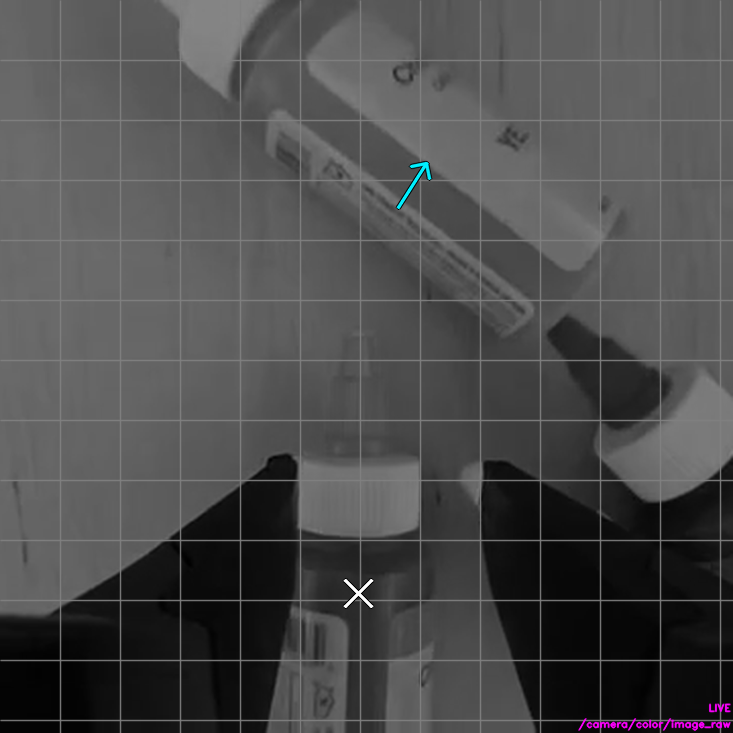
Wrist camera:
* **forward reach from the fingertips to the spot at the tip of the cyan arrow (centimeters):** 3
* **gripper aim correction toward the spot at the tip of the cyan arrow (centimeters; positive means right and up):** (1, 5)
